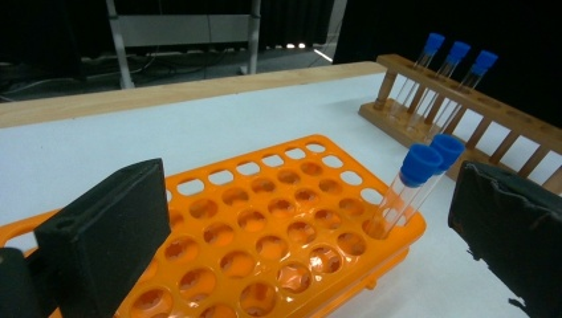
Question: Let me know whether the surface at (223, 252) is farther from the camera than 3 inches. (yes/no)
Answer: yes

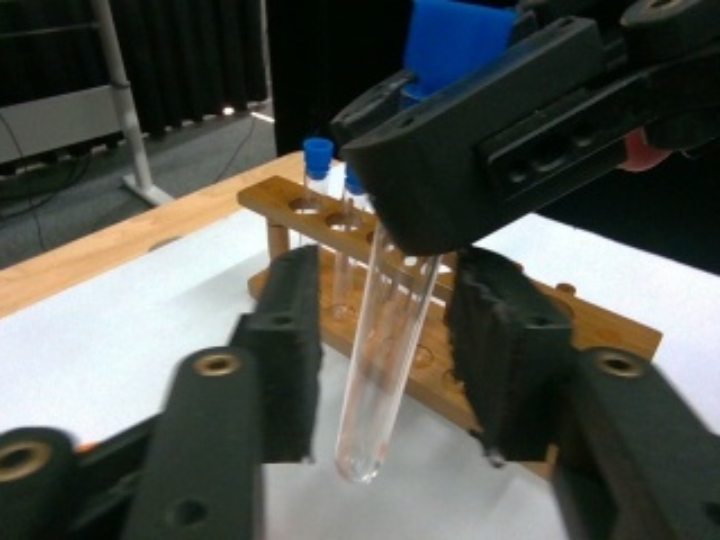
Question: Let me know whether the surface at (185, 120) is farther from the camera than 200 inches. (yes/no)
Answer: no

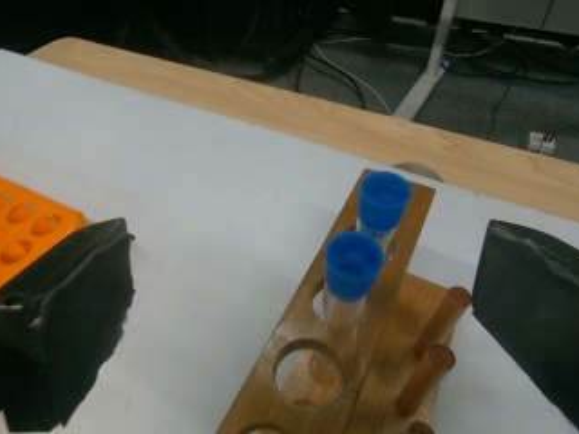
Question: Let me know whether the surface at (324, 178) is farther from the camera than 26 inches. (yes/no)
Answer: no

